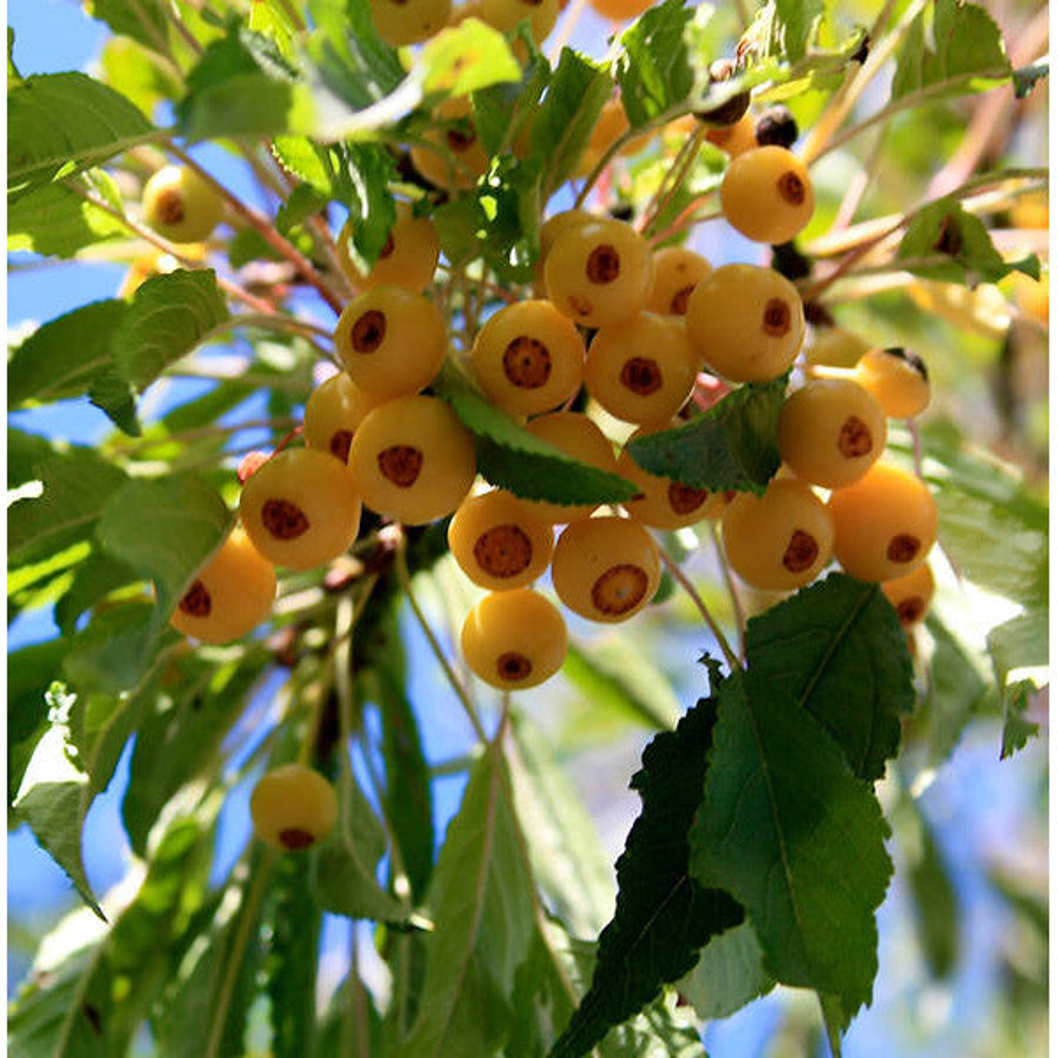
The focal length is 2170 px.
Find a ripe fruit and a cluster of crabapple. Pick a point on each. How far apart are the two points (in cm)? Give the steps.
Ripe fruit: pixel (413, 459), depth ≈ 18.7 cm
Cluster of crabapple: pixel (540, 378), depth ≈ 19.3 cm
Difference in the image plane ≈ 1.3 cm
Depth difference = 19.3 - 18.7 = 0.6 cm
Total distance = sqrt(difference in the image plane^2 + depth difference^2) = sqrt(1.3^2 + 0.6^2) = 1.4 cm
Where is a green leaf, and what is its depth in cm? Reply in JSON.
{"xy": [653, 889], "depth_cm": 19.7}
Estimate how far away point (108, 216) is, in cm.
23.1
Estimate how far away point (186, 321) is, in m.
0.200
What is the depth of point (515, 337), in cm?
19.3
